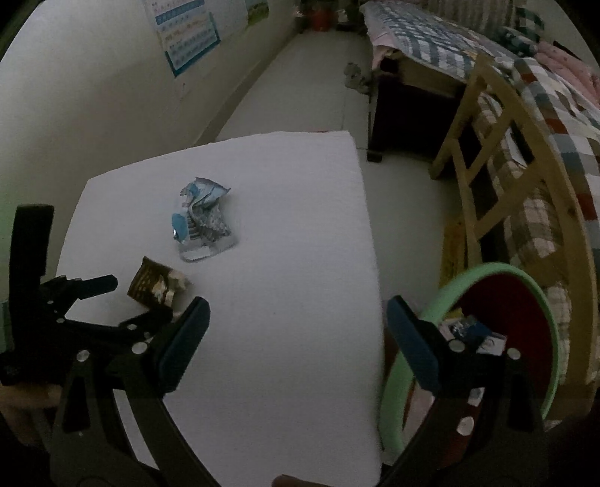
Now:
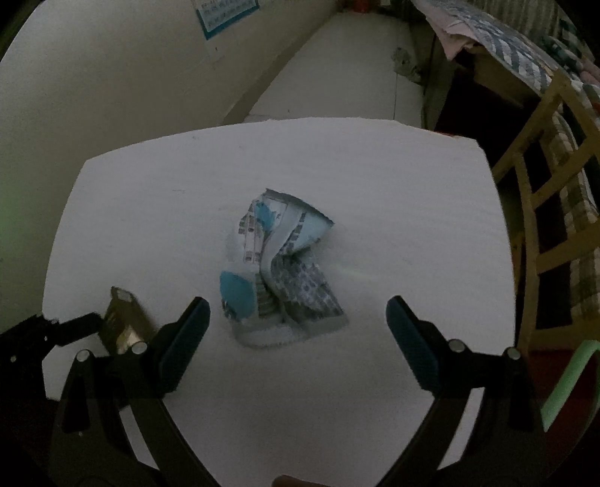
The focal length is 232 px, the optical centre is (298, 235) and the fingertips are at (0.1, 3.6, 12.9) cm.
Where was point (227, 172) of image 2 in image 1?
[182, 176]
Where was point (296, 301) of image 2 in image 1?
[205, 225]
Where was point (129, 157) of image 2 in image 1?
[121, 174]
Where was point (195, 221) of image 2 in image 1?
[164, 204]
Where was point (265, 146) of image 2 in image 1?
[204, 159]
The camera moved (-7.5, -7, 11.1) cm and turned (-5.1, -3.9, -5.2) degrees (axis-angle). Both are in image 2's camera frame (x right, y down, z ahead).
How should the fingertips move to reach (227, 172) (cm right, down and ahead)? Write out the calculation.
Same point in image 1: (182, 176)
Lens distortion: too large to triangulate
Depth by eye ≈ 17.8 cm
Right of the camera ≈ -5.8 cm
Down from the camera ≈ -5.1 cm
Offset = (right, down, depth) - fingertips = (-5.8, -5.1, 17.8) - (0.1, 3.6, 12.9) = (-5.9, -8.7, 4.9) cm
Between the fingers? no
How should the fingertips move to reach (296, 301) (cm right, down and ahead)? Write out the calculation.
Same point in image 1: (205, 225)
Lens distortion: small
Corrected for the turn = (205, 225) rotated by (5.1, 3.9, 5.2) degrees = (224, 197)
Parallax in y = 197 - 301 = -104 px
Pixels from centre = 197 - 235 = -38 px
Depth = (focal length · move down - pixels from centre · move ahead) / parallax = (232 · (-7) - (-38) · 11.1) / (-104) = (-1624 - (-421.8)) / (-104) = -1202.2 / (-104) = 11.6 cm
Right of the camera = (x - centre x) · depth / focal length = (296 - 298) · 11.6 / 232 = -0.1 cm
Down from the camera = (y - centre y) · depth / focal length = (301 - 235) · 11.6 / 232 = 3.3 cm
Offset = (right, down, depth) - fingertips = (-0.1, 3.3, 11.6) - (0.1, 3.6, 12.9) = (-0.2, -0.3, -1.3) cm
Between the fingers? yes
